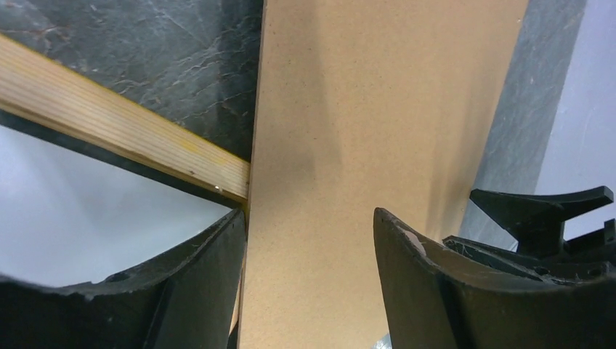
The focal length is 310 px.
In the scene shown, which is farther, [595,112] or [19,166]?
[595,112]

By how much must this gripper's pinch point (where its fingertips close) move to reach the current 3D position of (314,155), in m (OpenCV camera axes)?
(0.003, -0.030, 0.031)

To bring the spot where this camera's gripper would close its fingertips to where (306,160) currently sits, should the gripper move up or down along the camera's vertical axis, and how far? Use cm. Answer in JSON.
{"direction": "up", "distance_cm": 2.7}

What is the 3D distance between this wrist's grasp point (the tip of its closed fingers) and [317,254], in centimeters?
6.8

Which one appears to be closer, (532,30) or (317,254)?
(317,254)

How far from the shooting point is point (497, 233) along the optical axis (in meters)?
0.503

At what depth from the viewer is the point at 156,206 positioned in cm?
13.9

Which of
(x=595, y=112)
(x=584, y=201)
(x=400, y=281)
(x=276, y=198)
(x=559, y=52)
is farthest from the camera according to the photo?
(x=595, y=112)

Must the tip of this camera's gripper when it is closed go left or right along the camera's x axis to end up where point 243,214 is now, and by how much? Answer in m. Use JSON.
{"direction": "left", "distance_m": 0.030}

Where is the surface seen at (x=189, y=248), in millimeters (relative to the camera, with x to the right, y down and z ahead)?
(-37, 22, 95)

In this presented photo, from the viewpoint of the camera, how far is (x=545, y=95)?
0.442 meters

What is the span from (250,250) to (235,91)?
8.2cm

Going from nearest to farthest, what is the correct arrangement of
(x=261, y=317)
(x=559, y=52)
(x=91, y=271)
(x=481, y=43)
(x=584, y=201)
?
(x=91, y=271)
(x=261, y=317)
(x=481, y=43)
(x=584, y=201)
(x=559, y=52)

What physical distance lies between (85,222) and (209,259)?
0.065 metres

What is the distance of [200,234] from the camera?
0.107 meters

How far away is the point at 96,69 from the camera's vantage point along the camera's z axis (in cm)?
11.0

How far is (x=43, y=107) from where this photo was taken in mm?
91

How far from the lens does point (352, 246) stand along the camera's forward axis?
0.769 ft

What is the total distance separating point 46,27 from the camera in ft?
0.322

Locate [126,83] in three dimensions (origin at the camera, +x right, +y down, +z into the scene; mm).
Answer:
(-70, -35, 117)

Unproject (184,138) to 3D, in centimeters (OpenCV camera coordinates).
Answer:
(-4.9, -1.4, 11.9)

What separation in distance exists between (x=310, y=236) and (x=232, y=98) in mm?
98

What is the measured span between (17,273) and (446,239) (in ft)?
1.033

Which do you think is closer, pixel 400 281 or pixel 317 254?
pixel 400 281

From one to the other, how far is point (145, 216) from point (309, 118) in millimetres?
92

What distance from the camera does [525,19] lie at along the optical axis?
12.55 inches

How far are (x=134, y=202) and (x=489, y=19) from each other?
0.997ft
